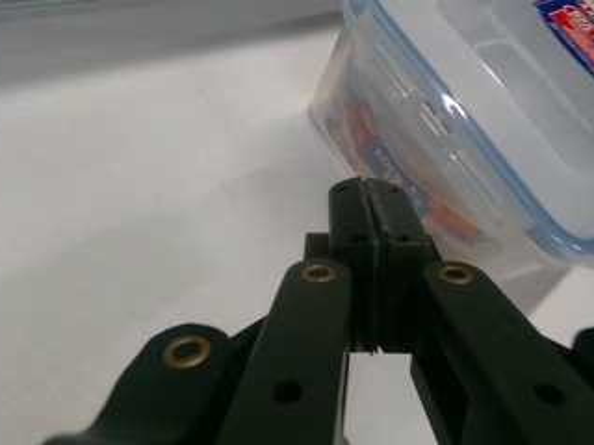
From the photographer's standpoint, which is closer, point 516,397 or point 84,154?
point 516,397

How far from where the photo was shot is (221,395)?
5.8 centimetres

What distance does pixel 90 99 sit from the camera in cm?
16.1

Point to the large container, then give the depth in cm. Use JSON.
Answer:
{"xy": [539, 121], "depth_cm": 12.6}

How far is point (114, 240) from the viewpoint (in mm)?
141

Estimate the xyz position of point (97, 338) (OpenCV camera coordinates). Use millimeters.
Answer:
(-60, 35, 127)

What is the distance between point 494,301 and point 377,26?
3.89 inches

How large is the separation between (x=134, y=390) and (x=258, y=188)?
0.115 meters

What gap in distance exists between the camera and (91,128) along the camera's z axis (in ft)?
0.512

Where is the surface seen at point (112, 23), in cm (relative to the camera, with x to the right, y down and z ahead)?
(-7.8, -8.5, 18.0)

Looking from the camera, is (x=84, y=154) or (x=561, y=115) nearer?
(x=561, y=115)

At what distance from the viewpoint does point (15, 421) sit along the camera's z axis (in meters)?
0.113

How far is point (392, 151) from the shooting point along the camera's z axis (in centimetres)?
15.1

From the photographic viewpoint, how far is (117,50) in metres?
0.174

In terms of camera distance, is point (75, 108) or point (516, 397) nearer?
point (516, 397)

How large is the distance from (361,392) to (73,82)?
0.519 ft

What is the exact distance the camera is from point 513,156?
117 mm

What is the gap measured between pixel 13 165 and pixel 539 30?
194mm
